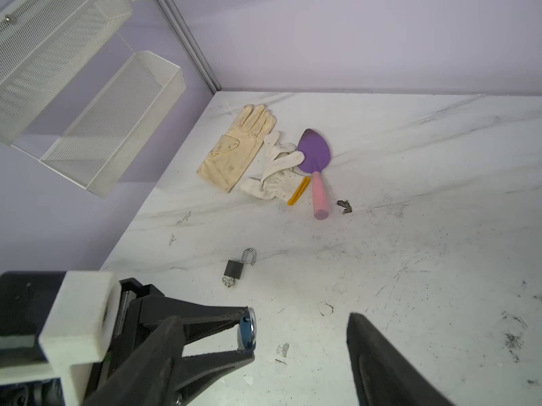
Between the spot at x=16, y=47 and the spot at x=476, y=304, what's the distance in centimetres? Tell me briefly.
Looks like 80.3 cm.

Between the spot at x=491, y=209 and the spot at x=386, y=355, what's the distance in centimetres? Tell me briefly.
Looks like 40.0 cm.

Between the spot at x=151, y=188 and the spot at x=527, y=20, what's the distance in centimetres? Tell me briefly.
Looks like 84.9 cm.

i need the depth for the spot at x=491, y=209
Give it in centimetres. Tell me briefly.
Maybe 34.8 cm.

